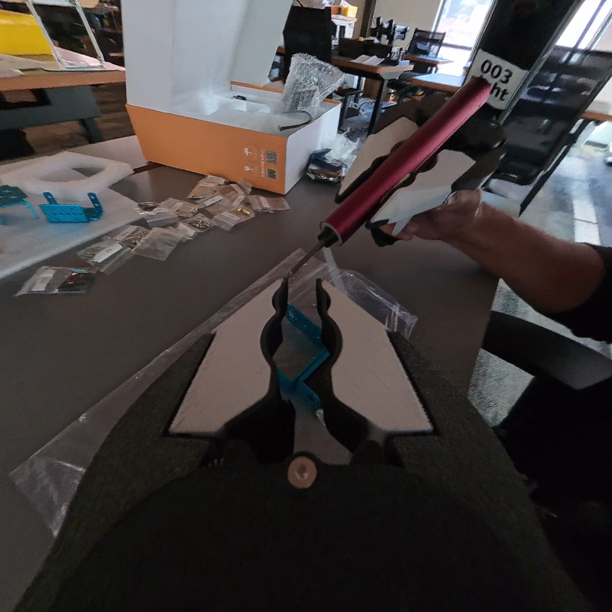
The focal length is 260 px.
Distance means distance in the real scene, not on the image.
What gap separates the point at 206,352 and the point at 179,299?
211mm

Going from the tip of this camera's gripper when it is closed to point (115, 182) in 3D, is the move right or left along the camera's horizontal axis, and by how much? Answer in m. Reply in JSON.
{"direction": "left", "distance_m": 0.304}

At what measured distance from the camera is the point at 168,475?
5.4 centimetres

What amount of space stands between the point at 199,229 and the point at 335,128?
0.437 m

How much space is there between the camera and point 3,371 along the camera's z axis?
0.205 meters

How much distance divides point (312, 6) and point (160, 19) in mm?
6058

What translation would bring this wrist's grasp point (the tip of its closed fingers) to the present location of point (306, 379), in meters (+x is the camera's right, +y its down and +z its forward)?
(0.000, 0.077, 0.066)

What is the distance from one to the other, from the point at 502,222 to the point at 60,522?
44.5 centimetres

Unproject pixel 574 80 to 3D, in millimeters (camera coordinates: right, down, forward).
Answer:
(1436, -1203, 1371)

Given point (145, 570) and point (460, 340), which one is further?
point (460, 340)

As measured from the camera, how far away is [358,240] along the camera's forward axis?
377 millimetres

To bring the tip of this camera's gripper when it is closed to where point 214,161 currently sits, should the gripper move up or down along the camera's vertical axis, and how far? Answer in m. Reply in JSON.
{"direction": "up", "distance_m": 0.233}

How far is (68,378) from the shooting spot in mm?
206

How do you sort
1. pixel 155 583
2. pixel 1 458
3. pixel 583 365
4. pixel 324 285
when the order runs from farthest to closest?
pixel 583 365 > pixel 1 458 > pixel 324 285 > pixel 155 583

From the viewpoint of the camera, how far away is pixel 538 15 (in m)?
0.156

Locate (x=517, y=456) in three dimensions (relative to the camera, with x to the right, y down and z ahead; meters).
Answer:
(0.253, 0.179, 0.306)

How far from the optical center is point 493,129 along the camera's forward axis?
8.00 inches

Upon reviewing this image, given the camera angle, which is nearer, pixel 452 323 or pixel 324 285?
pixel 324 285

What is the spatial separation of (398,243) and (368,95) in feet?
17.858

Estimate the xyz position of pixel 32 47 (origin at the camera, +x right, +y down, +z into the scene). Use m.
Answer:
(-1.043, -0.984, 0.977)

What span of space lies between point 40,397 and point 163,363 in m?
0.085

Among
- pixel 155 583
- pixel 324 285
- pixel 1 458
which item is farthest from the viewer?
pixel 1 458

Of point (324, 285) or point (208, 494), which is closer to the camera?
point (208, 494)

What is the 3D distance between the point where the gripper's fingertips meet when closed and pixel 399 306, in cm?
17.8

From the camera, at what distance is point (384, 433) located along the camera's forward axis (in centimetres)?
6.3

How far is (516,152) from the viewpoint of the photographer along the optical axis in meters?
1.666

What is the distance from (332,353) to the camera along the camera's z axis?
100 mm
